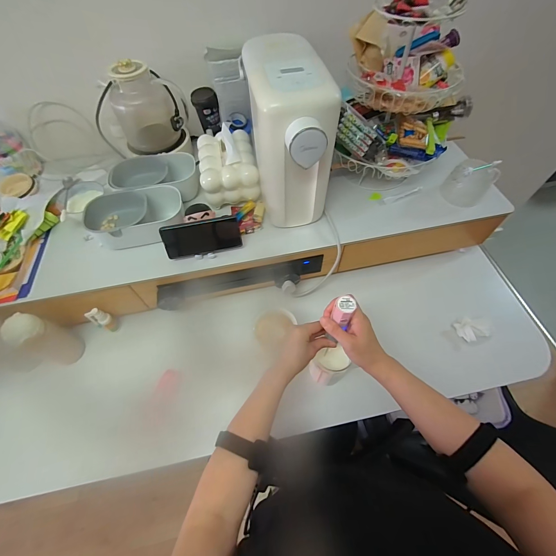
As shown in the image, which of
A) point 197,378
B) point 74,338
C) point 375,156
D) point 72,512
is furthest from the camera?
point 72,512

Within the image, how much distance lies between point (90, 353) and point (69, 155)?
564mm

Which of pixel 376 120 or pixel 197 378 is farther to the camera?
pixel 197 378

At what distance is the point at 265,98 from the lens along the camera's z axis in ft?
1.50

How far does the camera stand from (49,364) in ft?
2.27

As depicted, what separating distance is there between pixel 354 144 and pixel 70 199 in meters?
0.69

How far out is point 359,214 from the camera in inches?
29.26

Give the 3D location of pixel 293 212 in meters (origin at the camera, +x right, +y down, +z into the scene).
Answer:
(0.034, -0.147, 0.635)

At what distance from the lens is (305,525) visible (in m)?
0.67

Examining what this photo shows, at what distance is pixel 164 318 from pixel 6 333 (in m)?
0.31

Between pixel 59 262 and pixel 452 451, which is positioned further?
pixel 59 262

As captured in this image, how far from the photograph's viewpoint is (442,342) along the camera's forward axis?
68.9cm

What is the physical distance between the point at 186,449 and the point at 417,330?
2.406ft

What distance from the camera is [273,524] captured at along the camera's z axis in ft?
2.20

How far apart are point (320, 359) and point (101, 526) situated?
1202 millimetres

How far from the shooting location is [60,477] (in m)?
0.70

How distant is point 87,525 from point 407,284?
1458 mm

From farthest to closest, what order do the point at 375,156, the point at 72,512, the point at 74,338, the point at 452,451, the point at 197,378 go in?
the point at 72,512
the point at 197,378
the point at 74,338
the point at 375,156
the point at 452,451

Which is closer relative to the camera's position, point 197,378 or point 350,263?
point 350,263

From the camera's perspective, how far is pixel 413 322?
2.384 ft

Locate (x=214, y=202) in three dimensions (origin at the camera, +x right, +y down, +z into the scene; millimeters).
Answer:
(-155, -184, 693)

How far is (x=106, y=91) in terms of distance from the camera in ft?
2.18

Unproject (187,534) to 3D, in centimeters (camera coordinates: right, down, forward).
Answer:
(-9.8, 27.8, 30.9)
